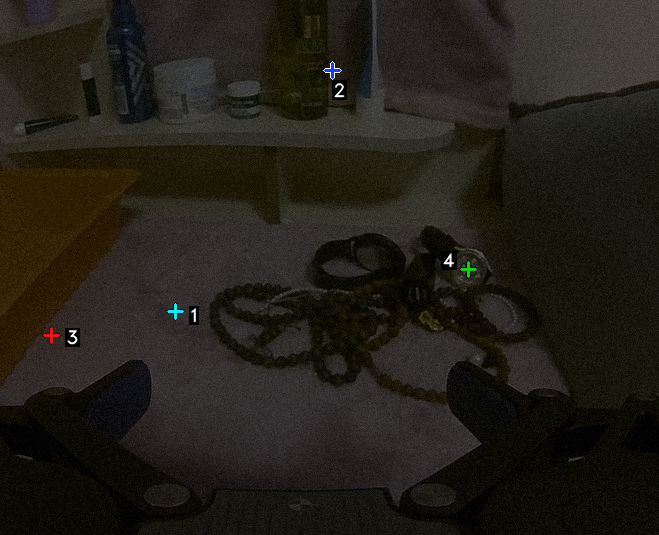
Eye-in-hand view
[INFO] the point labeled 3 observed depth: 30.8 centimeters
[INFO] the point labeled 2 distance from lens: 42.6 centimeters
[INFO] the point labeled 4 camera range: 36.3 centimeters
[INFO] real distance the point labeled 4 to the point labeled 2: 23.4 centimeters
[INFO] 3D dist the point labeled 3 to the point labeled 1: 10.5 centimeters
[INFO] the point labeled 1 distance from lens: 34.0 centimeters
